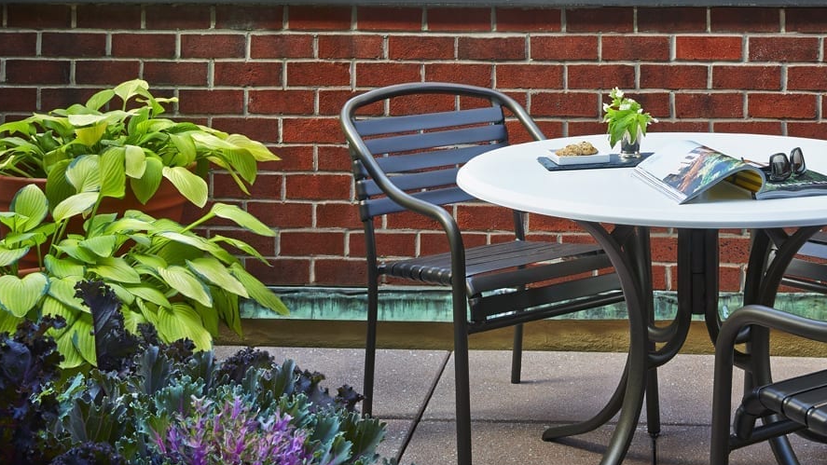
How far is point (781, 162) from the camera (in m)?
2.279
